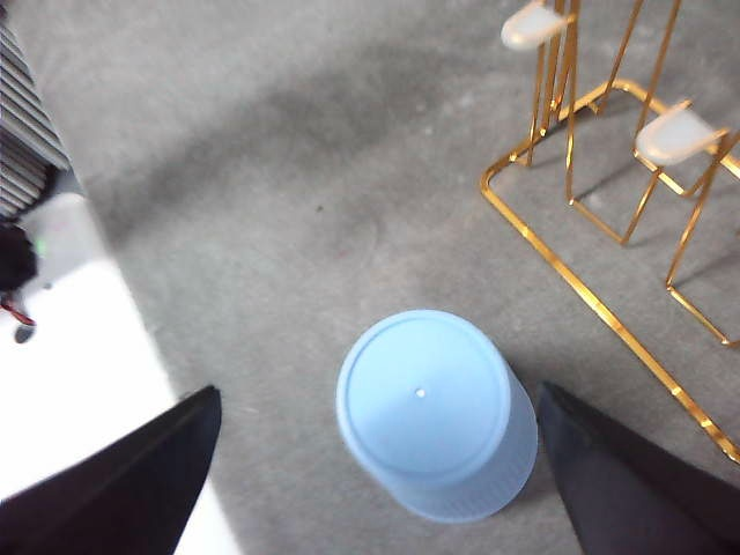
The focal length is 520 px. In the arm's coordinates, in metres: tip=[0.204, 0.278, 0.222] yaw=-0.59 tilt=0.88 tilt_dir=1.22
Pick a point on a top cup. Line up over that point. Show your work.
Top cup: pixel (422, 399)
Where the gripper would land: (440, 456)
Offset right in the picture: about -0.006 m
Offset up in the picture: about 0.021 m
Picture right, in the arm's axes = (cos(yaw), sin(yaw)) = (cos(-0.59), sin(-0.59)) = (0.831, -0.556)
Picture up, in the arm's axes = (-sin(yaw), cos(yaw)) = (0.556, 0.831)
Move = offset right * picture right + offset up * picture up = -0.006 * (0.831, -0.556) + 0.021 * (0.556, 0.831) = (0.007, 0.021) m
Goal = tip + move = (0.204, 0.278) + (0.007, 0.021) = (0.211, 0.299) m
Length of the move = sqrt(0.007^2 + 0.021^2) = 0.022 m
Lined up before moving (within 0.02 m)? 0.022 >= 0.02, so no
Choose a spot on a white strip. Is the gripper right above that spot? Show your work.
White strip: pixel (71, 380)
Where the gripper would land: (440, 456)
Offset right in the picture: about -0.276 m
Offset up in the picture: about 0.073 m
Picture right, in the arm's axes = (cos(yaw), sin(yaw)) = (cos(-0.59), sin(-0.59)) = (0.831, -0.556)
Picture up, in the arm's axes = (-sin(yaw), cos(yaw)) = (0.556, 0.831)
Move = offset right * picture right + offset up * picture up = -0.276 * (0.831, -0.556) + 0.073 * (0.556, 0.831) = (-0.189, 0.214) m
Goal = tip + move = (0.204, 0.278) + (-0.189, 0.214) = (0.015, 0.492) m
Length of the move = sqrt((-0.189)^2 + 0.214^2) = 0.286 m
Lined up (within 0.02 m)? 0.286 >= 0.02, so no
